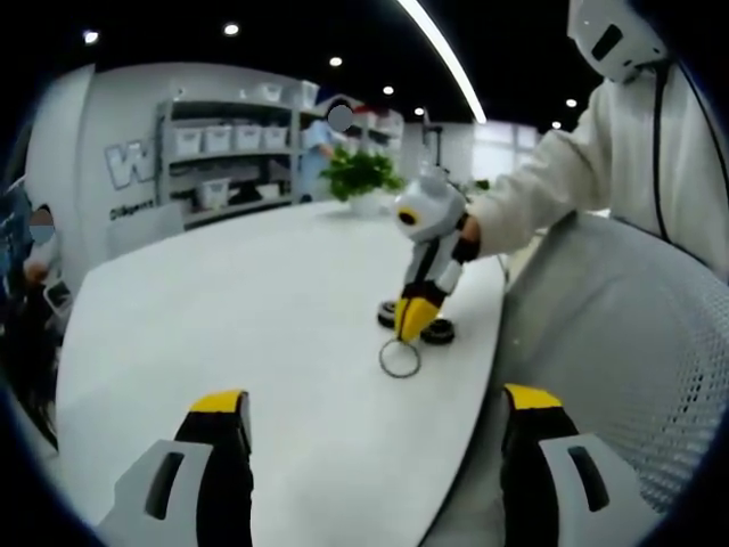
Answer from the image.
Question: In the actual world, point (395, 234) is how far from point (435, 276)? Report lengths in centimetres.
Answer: I'd say 51.5 cm.

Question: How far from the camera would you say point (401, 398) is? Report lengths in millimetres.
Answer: Close to 201 mm.

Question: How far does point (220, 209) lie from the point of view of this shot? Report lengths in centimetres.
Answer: It's roughly 193.1 cm from the lens.

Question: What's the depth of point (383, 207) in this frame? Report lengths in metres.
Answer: 1.282 m.

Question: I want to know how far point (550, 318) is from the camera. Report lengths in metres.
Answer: 0.228 m.

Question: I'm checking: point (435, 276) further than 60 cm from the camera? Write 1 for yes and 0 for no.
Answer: 0

